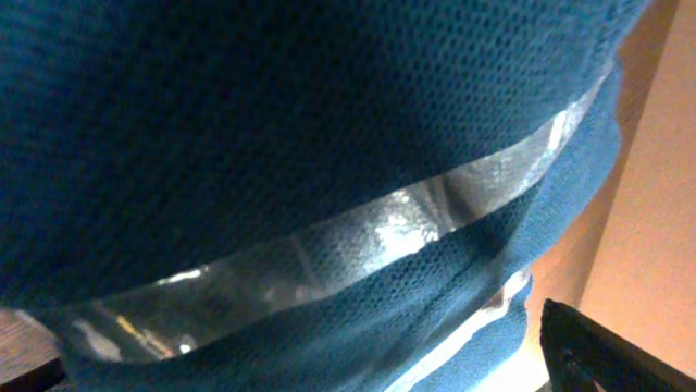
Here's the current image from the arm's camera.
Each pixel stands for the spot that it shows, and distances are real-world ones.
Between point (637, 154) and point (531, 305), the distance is 17.4 cm.
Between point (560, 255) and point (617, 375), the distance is 29.2 cm.
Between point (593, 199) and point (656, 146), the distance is 7.4 cm.
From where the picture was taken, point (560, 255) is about 31.5 cm away.
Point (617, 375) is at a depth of 6.2 cm.
